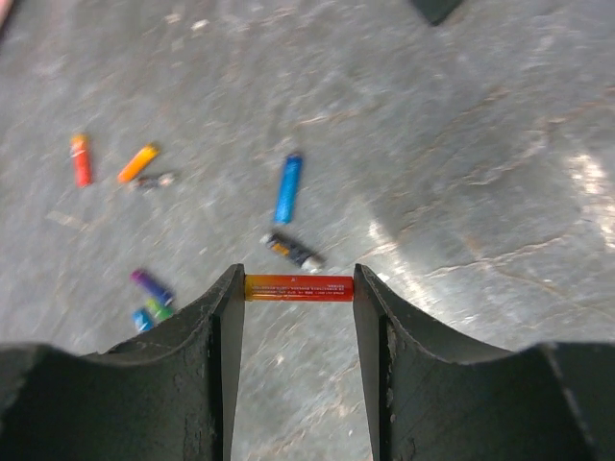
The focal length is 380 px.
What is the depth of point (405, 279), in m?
0.211
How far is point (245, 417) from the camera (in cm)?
29.0
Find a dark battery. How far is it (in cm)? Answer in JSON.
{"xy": [302, 256], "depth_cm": 23.2}
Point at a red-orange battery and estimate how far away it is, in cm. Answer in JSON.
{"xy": [80, 154], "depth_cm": 32.1}
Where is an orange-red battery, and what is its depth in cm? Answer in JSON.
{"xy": [323, 288], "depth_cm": 14.6}
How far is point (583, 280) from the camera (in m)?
0.172
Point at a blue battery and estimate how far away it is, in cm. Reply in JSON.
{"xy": [289, 184], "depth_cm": 22.7}
